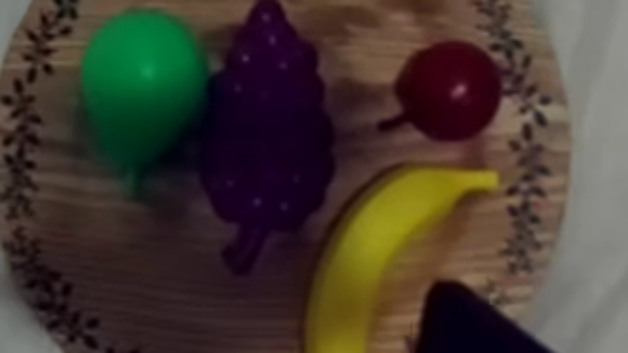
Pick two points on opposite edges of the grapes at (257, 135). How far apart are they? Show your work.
Real size ~ 6.1 cm
Opposite edges: (199, 148), (329, 121)
Size in the image = sqrt((329 - 199)**2 + (148 - 121)**2) = 133 px
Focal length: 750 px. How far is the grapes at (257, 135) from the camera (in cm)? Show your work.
Depth = focal length * real size / size in the image = 750 * 6.1 / 133 = 34.4 cm
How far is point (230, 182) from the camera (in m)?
0.337
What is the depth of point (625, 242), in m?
0.350
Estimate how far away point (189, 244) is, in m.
0.381
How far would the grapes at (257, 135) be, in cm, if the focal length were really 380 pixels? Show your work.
Depth = focal length * real size / size in the image = 380 * 6.1 / 133 = 17.4 cm
